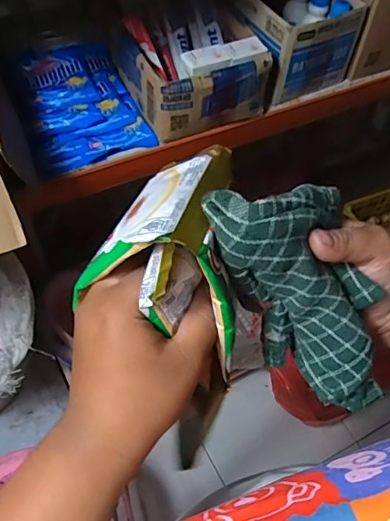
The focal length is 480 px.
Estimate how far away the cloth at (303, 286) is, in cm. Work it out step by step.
Opposite edges: (267, 196), (361, 409)
Real span ~ 14.8 cm
Span in the image = sqrt((361 - 267)**2 + (409 - 196)**2) = 233 px
Depth = focal length * real span / span in the image = 480 * 14.8 / 233 = 30.5 cm
